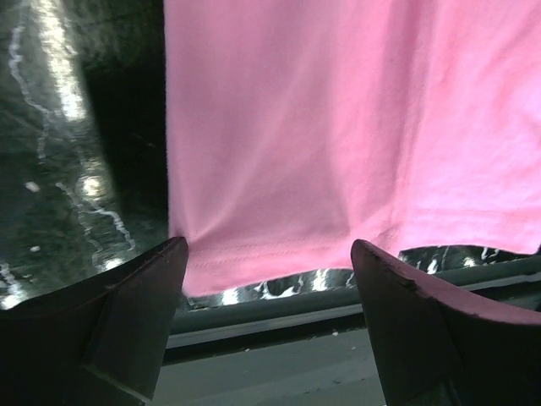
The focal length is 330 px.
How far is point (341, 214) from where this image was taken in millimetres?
163

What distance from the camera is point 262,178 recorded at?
0.14 meters

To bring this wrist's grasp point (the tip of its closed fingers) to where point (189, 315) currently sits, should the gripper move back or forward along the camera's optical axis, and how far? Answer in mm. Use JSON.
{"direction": "forward", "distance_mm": 37}

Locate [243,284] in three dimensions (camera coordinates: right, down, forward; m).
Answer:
(-0.014, 0.040, 0.169)

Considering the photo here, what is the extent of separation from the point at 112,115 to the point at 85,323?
0.08m

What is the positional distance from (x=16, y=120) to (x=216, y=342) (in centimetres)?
15.6

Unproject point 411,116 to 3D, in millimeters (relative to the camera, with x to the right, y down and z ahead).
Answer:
(62, -40, 147)

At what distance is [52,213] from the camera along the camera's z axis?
0.433 ft

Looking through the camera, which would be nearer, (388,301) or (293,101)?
(388,301)

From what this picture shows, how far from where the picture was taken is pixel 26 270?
0.14 metres

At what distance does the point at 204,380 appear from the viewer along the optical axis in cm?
21.4

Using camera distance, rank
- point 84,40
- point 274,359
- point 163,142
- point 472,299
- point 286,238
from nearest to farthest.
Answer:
point 472,299 < point 84,40 < point 163,142 < point 286,238 < point 274,359

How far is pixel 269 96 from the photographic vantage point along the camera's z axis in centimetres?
12.9

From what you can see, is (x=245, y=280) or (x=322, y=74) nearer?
(x=322, y=74)

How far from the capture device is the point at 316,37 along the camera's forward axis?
121mm

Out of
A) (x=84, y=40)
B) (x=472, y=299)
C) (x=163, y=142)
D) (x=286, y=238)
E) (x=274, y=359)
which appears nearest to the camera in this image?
(x=472, y=299)

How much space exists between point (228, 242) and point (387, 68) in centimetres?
10.2

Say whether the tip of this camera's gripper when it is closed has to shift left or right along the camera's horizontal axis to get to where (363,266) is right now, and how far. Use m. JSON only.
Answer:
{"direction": "right", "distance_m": 0.039}

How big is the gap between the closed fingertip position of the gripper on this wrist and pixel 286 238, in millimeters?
18

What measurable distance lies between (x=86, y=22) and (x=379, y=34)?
103 millimetres

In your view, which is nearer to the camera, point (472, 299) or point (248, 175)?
point (472, 299)

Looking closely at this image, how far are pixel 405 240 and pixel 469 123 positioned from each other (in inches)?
2.70

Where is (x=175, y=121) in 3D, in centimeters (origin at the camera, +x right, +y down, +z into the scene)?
(-3.6, -3.2, 12.4)

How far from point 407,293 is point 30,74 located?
0.14m

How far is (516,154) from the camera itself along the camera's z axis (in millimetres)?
169

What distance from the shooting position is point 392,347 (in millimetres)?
101

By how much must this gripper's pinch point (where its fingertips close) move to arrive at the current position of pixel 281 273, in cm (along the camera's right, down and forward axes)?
(0.7, 1.6, 2.3)
